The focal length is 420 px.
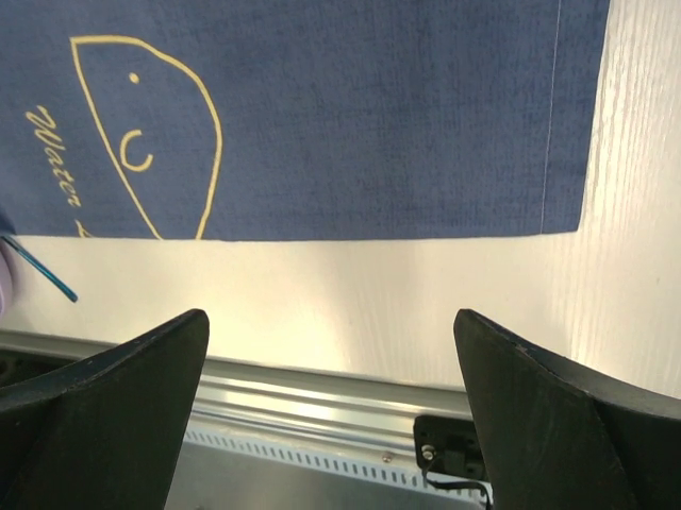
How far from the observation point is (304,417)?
1.411 feet

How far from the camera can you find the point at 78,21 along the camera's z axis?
273 mm

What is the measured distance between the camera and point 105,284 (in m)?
0.418

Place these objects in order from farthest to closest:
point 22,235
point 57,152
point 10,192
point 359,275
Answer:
point 22,235, point 10,192, point 57,152, point 359,275

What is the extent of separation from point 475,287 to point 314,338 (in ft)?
0.485

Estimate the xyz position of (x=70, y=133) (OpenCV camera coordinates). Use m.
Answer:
(-0.213, -0.099, 0.325)

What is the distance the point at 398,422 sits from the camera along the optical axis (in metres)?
0.388

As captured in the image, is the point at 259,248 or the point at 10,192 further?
the point at 10,192

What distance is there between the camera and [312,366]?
0.387 metres

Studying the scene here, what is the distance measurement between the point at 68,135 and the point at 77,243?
0.115 metres

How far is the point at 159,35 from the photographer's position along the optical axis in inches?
10.28

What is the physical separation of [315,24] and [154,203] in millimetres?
192

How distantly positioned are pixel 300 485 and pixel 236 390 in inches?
6.15

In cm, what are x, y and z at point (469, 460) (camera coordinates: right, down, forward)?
(11.7, 18.3, 37.5)

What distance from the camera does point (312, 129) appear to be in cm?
26.4

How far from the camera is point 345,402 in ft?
1.305
